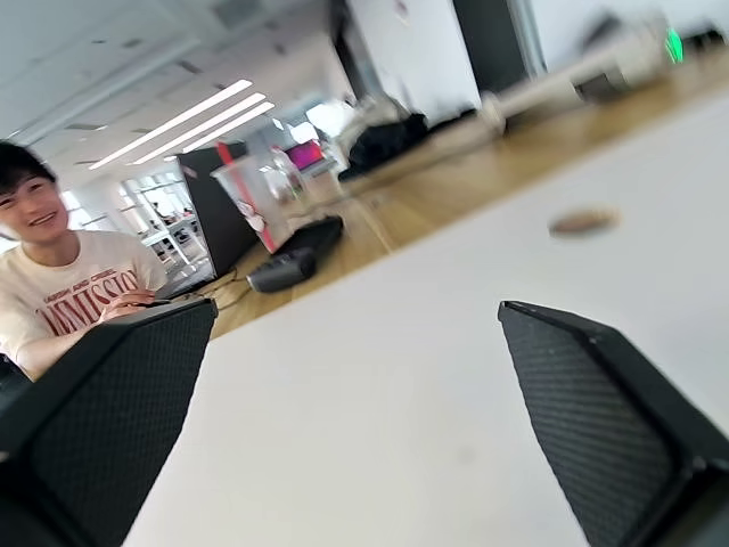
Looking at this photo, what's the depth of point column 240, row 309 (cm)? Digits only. 47.1
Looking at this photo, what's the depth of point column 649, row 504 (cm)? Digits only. 4.8
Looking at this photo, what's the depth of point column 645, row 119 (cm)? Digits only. 39.4
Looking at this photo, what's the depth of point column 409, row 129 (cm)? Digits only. 111.9
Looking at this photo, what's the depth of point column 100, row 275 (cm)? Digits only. 90.7
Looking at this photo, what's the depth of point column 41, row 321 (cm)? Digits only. 85.6
